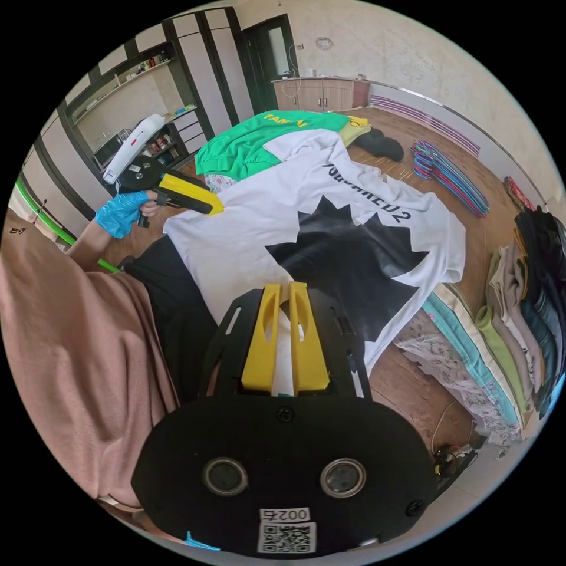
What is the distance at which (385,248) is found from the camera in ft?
1.011

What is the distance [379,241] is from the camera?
12.36 inches

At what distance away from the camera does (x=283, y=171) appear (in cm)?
41.4

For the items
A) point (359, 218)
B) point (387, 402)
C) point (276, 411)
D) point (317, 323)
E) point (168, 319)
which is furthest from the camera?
point (387, 402)

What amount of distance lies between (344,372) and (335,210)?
398mm

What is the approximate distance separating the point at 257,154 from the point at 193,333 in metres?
0.570

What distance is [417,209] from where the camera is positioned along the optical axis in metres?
0.367

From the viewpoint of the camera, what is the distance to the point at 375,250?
29.4 cm

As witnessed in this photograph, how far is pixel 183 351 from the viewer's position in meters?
0.211

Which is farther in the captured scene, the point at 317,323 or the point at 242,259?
the point at 242,259

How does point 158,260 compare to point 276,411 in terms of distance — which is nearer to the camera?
point 276,411

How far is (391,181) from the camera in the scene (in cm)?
41.2

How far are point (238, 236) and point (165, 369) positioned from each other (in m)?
0.279

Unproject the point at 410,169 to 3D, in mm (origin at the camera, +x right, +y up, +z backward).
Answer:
(552, 510, -488)

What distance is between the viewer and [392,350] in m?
0.804

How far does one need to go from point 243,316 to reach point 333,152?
61.3 cm

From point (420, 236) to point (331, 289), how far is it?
32.5 centimetres

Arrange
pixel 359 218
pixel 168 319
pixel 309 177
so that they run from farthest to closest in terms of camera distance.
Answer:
pixel 309 177 > pixel 359 218 > pixel 168 319

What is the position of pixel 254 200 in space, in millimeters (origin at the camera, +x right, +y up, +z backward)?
(-78, 216, -386)

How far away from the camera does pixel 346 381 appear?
2.27 inches

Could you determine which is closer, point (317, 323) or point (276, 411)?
point (276, 411)

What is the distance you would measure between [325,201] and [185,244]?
35.5 centimetres

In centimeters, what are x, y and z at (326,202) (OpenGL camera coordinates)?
(10.8, 21.7, -39.3)
